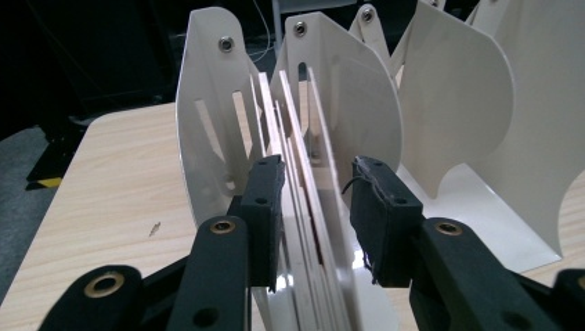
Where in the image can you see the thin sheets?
[303,139]

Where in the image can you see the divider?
[206,125]

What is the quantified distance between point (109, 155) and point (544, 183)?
16.58 inches

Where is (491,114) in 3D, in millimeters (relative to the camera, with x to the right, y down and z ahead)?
(113, -29, 169)

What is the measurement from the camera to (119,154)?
1.138 feet

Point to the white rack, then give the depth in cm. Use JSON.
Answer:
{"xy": [455, 104], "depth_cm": 19.6}

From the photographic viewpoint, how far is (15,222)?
1.031m

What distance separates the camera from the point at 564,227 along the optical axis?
243 millimetres

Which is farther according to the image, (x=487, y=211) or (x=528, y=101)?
(x=487, y=211)

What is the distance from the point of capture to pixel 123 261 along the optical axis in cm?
24.7

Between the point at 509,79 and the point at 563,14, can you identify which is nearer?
the point at 509,79

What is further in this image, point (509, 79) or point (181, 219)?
point (181, 219)

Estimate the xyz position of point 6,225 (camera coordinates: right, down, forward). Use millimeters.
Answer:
(-987, 205, 1026)

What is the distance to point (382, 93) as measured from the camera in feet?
0.476

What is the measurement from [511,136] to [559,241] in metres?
0.090

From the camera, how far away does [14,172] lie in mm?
1211

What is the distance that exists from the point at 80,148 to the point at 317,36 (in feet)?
1.058

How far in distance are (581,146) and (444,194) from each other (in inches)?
4.00

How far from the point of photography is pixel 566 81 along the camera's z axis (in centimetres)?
19.7

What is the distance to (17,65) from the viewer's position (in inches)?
39.63
